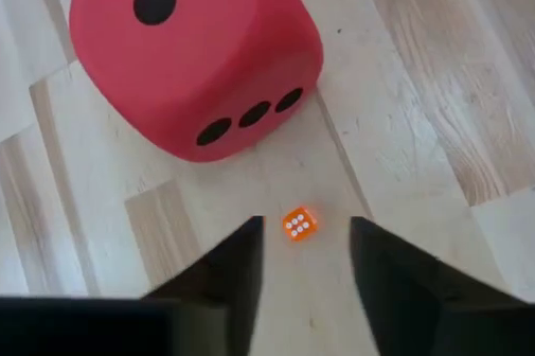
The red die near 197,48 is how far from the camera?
114mm, roughly.
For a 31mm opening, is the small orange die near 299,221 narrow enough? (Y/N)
Y.
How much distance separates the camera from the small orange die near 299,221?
Approximately 177mm.
